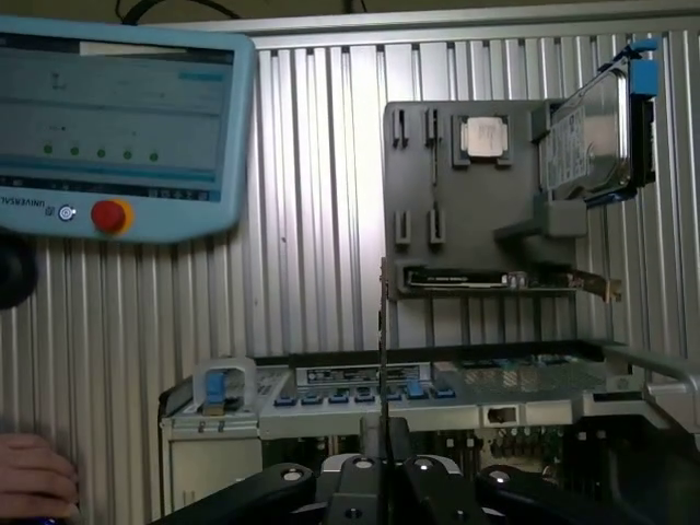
estimated 3D distance, the surface at (162,181) to the surface at (463,235): 12.8 inches.
depth at the surface at (20,60): 17.9 inches.
Euclidean distance the surface at (268,493) to the surface at (487,61): 20.3 inches.
distance from camera to the surface at (463,235): 18.5 inches.
farther from lens, the surface at (162,181) or the surface at (268,493): The surface at (162,181).
distance from camera to the surface at (641,267): 18.8 inches.
depth to the surface at (333,364): 18.1 inches.
